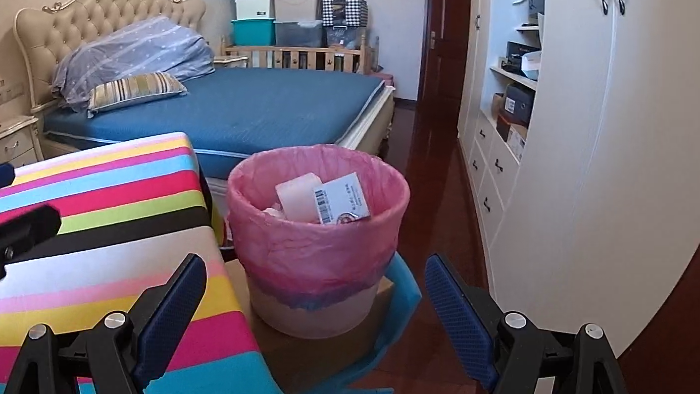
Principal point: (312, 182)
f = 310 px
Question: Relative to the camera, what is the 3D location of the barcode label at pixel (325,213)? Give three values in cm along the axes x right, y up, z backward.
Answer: [0.9, -3.6, -31.0]

